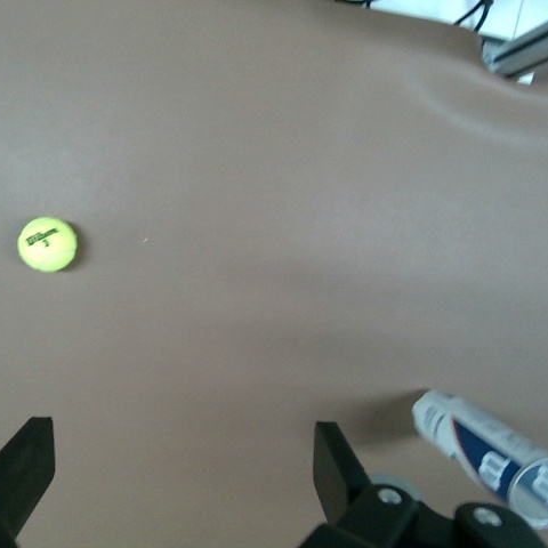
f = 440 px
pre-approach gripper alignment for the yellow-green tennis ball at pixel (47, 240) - Left by 7.5 inches; up by 3.0 inches.
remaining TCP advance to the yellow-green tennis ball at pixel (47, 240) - 14.9 inches.
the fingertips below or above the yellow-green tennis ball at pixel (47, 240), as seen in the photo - Below.
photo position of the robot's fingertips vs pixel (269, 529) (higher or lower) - Higher.
